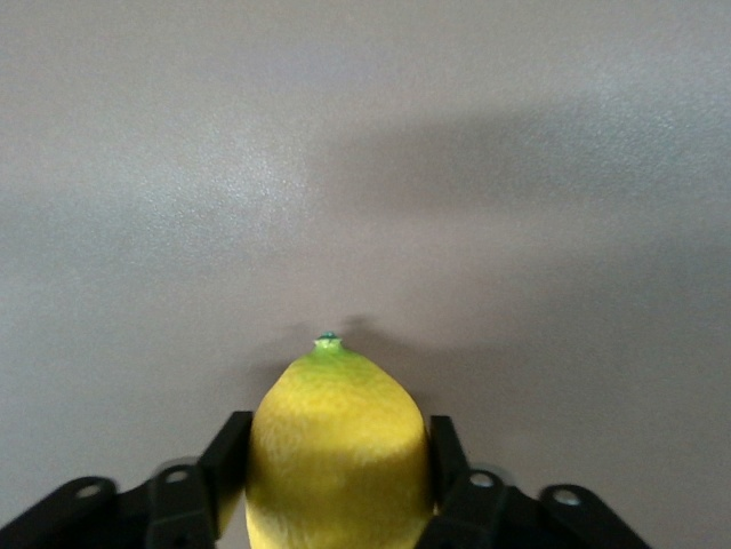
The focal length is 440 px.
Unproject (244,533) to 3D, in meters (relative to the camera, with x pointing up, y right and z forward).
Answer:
(-0.110, -0.054, 0.191)

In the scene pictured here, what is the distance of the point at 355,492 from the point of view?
120 millimetres

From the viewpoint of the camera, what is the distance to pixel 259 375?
0.175 meters

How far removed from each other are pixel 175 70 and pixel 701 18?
6.83 inches

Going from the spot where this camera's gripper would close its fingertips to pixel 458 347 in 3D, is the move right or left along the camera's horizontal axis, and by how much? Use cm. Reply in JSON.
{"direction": "right", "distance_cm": 4.4}

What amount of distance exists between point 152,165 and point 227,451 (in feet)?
0.338

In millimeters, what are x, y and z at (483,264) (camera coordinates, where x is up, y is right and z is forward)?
(5, 42, 161)

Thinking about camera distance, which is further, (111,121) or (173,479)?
(111,121)

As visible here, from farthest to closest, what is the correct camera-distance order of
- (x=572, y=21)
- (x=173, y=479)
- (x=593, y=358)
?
(x=593, y=358) > (x=572, y=21) > (x=173, y=479)

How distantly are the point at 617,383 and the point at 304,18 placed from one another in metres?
0.173

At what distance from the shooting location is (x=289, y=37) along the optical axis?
14.8 centimetres

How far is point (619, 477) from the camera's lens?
176mm

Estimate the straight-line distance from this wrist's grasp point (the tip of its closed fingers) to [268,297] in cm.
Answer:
6.2

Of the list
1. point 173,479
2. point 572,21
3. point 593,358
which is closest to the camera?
point 173,479

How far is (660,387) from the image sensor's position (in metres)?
0.167

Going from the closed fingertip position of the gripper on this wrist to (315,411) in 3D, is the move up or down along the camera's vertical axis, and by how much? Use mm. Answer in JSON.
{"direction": "up", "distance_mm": 24}

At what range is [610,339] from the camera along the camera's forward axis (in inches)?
6.47

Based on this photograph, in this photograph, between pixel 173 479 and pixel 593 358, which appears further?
pixel 593 358

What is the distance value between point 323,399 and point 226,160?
9.0 centimetres

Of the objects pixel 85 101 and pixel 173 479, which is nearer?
pixel 173 479

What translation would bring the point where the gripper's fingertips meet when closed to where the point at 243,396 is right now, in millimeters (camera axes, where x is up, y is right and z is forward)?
(15, -40, 13)

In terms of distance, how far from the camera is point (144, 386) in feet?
0.585

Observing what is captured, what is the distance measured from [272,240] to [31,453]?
0.468ft

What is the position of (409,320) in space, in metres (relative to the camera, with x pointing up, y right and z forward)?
(-0.016, 0.015, 0.167)

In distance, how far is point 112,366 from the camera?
177mm

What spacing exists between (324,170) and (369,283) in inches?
1.71

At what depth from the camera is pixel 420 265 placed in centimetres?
16.2
